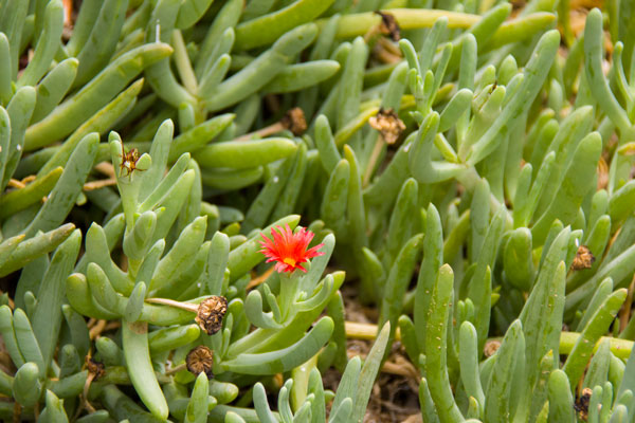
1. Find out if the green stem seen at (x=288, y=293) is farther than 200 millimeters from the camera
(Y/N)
Y
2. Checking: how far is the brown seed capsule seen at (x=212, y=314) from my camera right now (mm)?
391 millimeters
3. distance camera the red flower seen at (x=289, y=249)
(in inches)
15.1 inches
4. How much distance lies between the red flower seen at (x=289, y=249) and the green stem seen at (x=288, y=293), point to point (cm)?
2.0 centimeters
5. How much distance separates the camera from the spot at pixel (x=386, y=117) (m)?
0.478 meters
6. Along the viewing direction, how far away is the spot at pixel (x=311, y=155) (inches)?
19.2 inches
